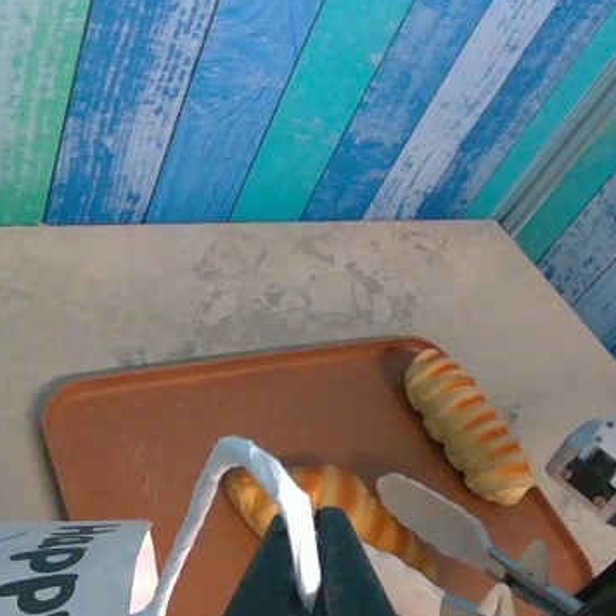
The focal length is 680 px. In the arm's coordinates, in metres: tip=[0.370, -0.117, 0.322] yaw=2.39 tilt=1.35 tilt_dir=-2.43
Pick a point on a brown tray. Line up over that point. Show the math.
Brown tray: at (134, 435)
Where the gripper would land: below the image
Error right in the image ≈ 0.003 m
Error up in the image ≈ 0.237 m
Image right, in the arm's axes = (cos(yaw), sin(yaw)) = (cos(2.39), sin(2.39)) = (-0.731, 0.683)
Image up, in the arm's axes = (-sin(yaw), cos(yaw)) = (-0.683, -0.731)
Move = error right · image right + error up · image up = 0.003 · (-0.731, 0.683) + 0.237 · (-0.683, -0.731) = (-0.164, -0.171) m
New position = tip + move = (0.370, -0.117) + (-0.164, -0.171) = (0.206, -0.288) m
Length of the move = √((-0.164)² + (-0.171)²) = 0.237 m
Already lined up (within 0.02 m)? 0.237 ≥ 0.02, so no
